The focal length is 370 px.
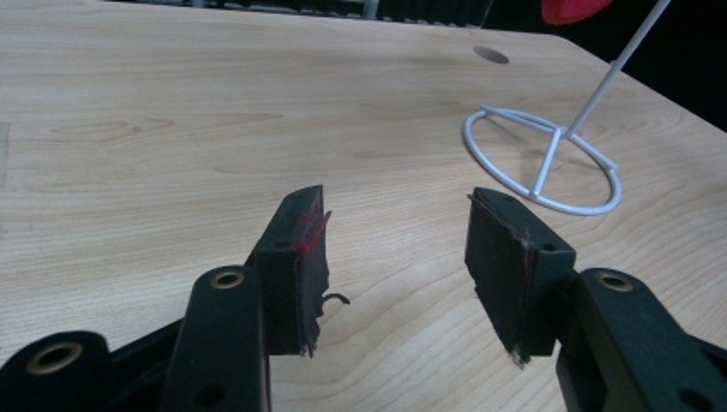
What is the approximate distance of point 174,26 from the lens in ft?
1.085

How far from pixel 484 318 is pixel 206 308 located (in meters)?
0.154

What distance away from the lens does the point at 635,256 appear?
24.9 centimetres

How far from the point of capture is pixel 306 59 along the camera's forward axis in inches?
13.65

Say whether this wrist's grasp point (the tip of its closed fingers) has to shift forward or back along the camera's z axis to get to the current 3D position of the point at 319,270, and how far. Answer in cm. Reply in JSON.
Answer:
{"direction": "back", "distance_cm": 2.2}

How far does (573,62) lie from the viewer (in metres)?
0.549

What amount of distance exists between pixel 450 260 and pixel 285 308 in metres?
0.147

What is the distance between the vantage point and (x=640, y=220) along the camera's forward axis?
28.3cm

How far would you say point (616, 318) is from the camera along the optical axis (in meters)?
0.059

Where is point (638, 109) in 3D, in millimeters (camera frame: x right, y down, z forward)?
(349, -124, 468)

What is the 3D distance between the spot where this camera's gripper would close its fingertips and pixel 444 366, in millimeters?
84

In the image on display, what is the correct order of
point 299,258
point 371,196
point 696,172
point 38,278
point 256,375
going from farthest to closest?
point 696,172, point 371,196, point 38,278, point 299,258, point 256,375

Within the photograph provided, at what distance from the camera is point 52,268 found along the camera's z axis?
0.503 feet

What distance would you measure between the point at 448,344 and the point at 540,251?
0.367 feet

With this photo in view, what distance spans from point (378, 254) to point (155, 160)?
13.7 cm

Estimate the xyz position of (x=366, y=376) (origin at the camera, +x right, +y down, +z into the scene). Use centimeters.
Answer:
(0.1, 6.9, 15.2)

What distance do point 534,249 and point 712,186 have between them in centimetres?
41.4

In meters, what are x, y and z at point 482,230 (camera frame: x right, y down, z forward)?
(0.030, 0.006, 0.095)

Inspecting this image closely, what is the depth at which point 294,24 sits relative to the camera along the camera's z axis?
398 millimetres

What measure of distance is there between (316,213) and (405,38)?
0.416 meters

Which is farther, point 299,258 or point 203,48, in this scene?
point 203,48

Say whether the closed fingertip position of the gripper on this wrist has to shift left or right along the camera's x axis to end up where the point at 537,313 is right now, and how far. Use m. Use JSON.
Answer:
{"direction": "right", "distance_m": 0.027}

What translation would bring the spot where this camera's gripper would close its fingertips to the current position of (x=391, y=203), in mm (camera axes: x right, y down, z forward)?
(8, -9, 118)

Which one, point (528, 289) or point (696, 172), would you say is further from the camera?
point (696, 172)

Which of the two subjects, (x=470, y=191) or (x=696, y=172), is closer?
(x=470, y=191)

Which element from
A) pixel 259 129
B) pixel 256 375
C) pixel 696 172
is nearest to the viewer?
pixel 256 375

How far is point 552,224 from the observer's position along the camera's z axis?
0.253 m
